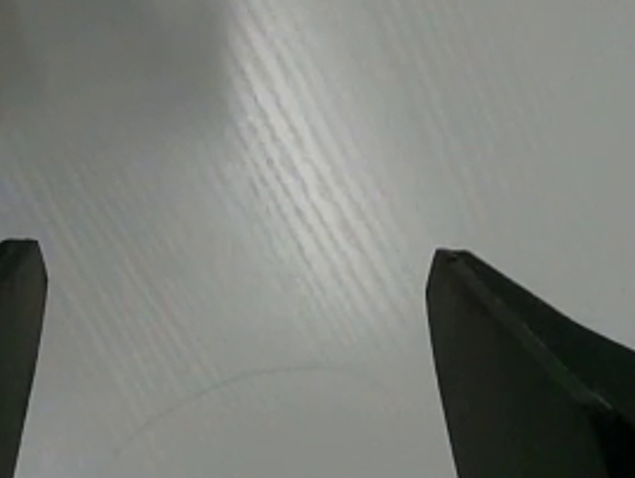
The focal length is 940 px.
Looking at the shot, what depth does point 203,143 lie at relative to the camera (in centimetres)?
29.4

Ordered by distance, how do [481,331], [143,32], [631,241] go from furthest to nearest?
1. [631,241]
2. [143,32]
3. [481,331]

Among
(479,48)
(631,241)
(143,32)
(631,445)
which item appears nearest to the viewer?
(631,445)

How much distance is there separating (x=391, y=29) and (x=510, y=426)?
204mm

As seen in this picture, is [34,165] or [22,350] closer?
[22,350]

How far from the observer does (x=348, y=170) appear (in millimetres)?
307

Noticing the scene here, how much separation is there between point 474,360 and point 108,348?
0.206 meters

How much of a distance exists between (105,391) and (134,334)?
0.073ft

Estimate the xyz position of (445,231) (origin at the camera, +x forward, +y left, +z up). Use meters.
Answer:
(0.321, -0.043, 0.003)

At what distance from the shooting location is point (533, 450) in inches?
3.97

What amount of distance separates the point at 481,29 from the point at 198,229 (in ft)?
0.366

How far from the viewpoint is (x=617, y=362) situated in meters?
0.100

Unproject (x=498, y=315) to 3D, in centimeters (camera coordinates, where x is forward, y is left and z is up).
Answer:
(11.4, -2.1, -0.9)

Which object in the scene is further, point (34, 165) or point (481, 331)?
point (34, 165)

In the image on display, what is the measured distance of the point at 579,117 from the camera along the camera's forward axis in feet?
1.040

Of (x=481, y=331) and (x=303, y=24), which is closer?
(x=481, y=331)

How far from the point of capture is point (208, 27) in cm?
28.2

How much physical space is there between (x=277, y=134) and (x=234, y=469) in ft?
0.392

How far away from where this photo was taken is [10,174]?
0.285 metres

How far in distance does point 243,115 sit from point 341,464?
0.131 m

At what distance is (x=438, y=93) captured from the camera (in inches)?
11.98

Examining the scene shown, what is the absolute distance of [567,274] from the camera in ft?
1.098

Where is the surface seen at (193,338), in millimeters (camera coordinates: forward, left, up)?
(315, 41, -33)
